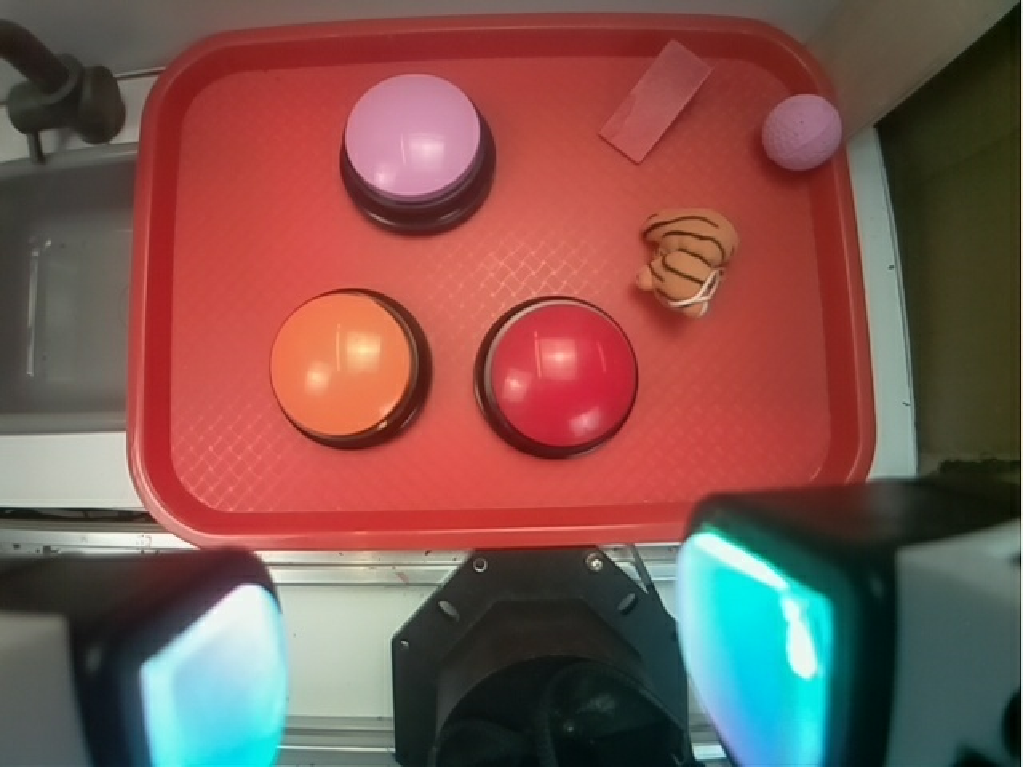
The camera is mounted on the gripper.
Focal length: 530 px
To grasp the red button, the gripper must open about 8.3 cm.
